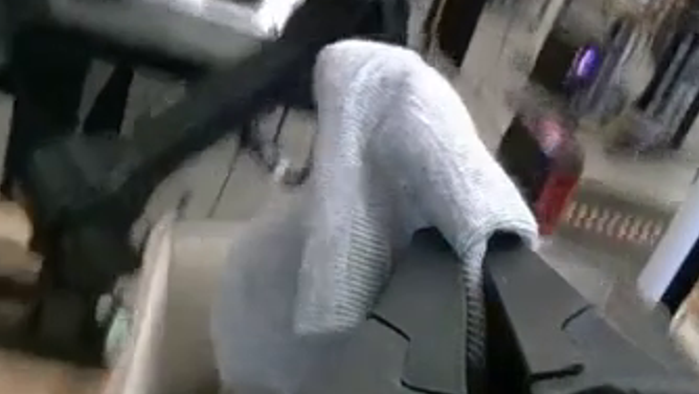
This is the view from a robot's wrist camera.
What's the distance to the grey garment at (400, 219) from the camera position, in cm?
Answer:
about 10.9 centimetres
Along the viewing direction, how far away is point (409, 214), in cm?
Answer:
about 10.8 centimetres
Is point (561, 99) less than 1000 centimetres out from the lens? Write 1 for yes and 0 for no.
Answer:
1
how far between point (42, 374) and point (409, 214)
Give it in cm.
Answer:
about 49.5 centimetres
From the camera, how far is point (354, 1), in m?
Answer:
about 0.515 metres
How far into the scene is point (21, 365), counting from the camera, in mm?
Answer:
about 523 millimetres
